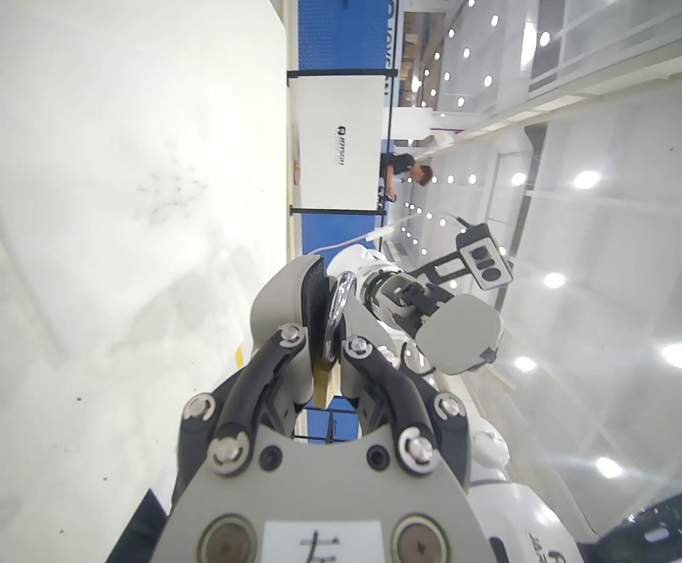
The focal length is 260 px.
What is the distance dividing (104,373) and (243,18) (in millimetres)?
480

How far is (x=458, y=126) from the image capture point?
8.56 metres

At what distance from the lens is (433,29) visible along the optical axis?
8.02 meters

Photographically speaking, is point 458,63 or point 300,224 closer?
point 300,224

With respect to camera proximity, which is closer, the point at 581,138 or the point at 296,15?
the point at 296,15

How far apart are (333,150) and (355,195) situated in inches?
22.68

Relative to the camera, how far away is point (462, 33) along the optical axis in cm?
802.9

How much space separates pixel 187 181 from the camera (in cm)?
26.9

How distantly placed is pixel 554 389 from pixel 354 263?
866.1cm

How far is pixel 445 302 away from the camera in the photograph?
0.695 feet

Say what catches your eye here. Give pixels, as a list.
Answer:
- steel shackle (341, 287)

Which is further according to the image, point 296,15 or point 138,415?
point 296,15

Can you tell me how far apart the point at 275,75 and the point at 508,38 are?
1087.1 cm

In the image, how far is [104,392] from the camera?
19.6cm

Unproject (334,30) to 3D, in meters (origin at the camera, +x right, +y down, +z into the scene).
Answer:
(0.030, -2.567, 2.449)

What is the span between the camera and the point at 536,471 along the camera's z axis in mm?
6147

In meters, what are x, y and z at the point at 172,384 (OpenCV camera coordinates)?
(-0.184, 0.117, 0.287)

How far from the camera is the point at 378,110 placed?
2.72 m
